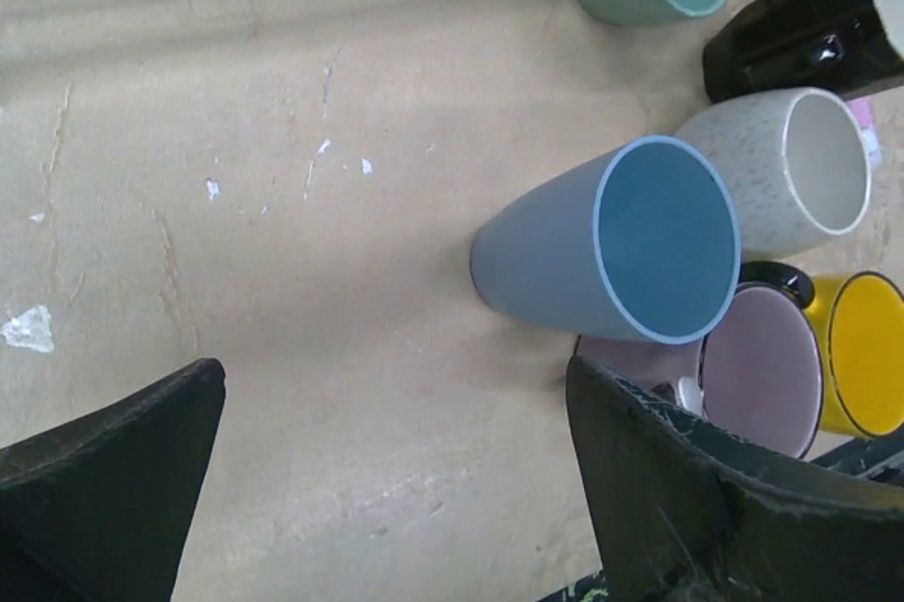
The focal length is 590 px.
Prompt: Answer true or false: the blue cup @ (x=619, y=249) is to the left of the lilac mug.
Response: true

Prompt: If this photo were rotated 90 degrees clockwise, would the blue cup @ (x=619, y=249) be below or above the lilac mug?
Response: above

